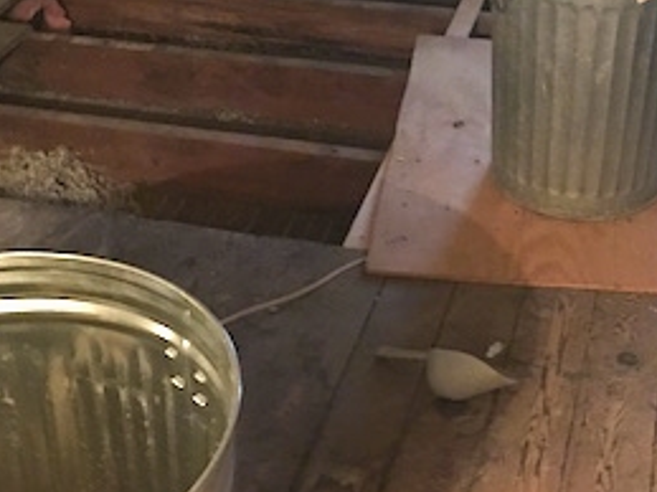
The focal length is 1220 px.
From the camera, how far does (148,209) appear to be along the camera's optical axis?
2.81 meters

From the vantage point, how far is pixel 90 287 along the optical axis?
126cm

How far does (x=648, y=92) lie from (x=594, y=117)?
0.11 metres

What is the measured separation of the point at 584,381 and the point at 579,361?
0.17 feet

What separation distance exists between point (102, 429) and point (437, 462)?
64cm

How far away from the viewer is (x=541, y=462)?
181cm

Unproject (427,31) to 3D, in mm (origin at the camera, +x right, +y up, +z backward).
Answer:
(248, 537, -3031)

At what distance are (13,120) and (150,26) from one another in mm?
611

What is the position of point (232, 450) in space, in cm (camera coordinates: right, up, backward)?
(-8, -17, -106)

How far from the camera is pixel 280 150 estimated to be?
8.61ft

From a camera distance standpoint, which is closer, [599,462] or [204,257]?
[599,462]

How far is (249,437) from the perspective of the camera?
187cm

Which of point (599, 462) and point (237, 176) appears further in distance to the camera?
point (237, 176)

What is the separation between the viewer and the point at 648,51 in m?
2.12

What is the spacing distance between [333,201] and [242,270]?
51cm

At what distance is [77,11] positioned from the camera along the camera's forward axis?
326 centimetres

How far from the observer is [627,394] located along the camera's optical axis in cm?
192

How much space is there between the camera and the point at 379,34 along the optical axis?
3081 millimetres

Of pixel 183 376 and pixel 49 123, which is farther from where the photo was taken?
pixel 49 123

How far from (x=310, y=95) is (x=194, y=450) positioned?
5.72 feet

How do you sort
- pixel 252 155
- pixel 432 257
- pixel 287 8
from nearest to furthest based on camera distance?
pixel 432 257 < pixel 252 155 < pixel 287 8

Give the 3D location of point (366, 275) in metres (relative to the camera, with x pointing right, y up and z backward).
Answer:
(0.07, -0.05, -2.20)

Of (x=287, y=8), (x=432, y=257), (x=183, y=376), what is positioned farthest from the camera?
(x=287, y=8)
